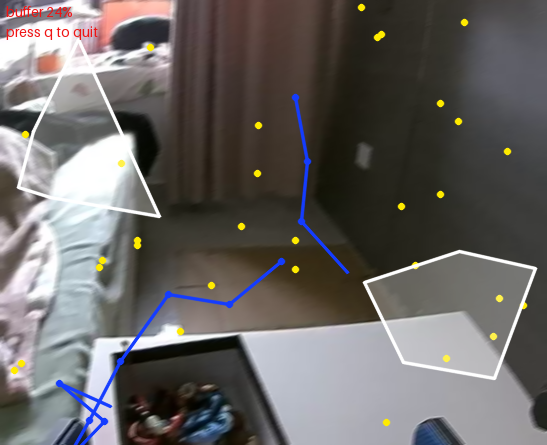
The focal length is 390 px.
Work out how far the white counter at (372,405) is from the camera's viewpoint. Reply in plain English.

Depth: 1.0 feet.

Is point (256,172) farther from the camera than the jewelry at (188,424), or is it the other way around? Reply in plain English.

Probably point (256,172).

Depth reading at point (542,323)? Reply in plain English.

2.1 feet or so.

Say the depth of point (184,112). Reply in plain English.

Approximately 4.9 feet.

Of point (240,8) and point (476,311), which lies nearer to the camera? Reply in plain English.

Point (476,311) is closer.

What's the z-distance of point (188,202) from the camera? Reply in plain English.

5.5 feet.

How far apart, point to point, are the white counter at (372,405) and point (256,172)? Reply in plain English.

4.9 feet

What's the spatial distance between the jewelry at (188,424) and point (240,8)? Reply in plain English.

approx 5.1 feet

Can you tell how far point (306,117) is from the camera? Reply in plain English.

It's about 5.3 feet away.

